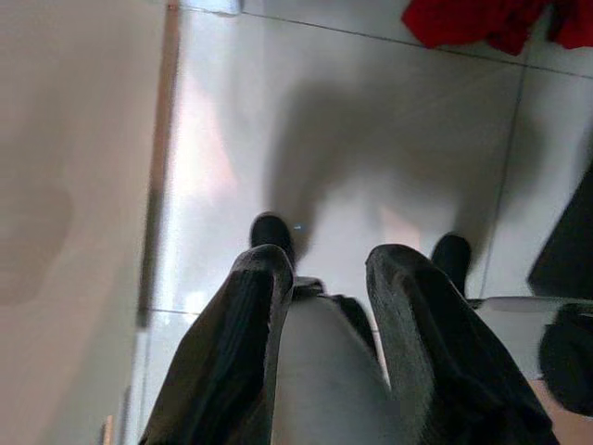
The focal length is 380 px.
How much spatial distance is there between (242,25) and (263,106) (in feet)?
0.408

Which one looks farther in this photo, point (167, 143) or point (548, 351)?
point (167, 143)

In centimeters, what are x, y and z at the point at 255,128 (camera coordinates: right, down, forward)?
(-7.1, -14.9, 59.9)

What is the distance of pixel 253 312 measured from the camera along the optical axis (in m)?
0.068

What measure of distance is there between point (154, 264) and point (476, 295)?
0.559 meters

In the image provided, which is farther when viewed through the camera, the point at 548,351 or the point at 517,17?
the point at 517,17

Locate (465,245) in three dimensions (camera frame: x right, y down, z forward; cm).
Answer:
(28.4, 3.9, 64.5)

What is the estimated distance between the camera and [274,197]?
617 millimetres

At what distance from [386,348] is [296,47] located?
1.917ft

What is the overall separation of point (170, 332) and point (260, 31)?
509 millimetres

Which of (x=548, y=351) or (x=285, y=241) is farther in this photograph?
(x=285, y=241)

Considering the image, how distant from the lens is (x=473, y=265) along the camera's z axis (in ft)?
2.184

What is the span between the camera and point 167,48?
571 millimetres

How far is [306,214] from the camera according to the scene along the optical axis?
626 millimetres

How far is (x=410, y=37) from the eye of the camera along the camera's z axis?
1.972 feet

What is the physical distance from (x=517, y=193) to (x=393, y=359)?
68.0 cm

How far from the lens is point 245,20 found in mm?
576

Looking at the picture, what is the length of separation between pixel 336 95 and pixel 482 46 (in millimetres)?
255

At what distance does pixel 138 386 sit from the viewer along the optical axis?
2.124 ft

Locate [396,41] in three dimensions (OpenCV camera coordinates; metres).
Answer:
(0.153, -0.288, 0.599)

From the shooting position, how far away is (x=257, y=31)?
580 mm
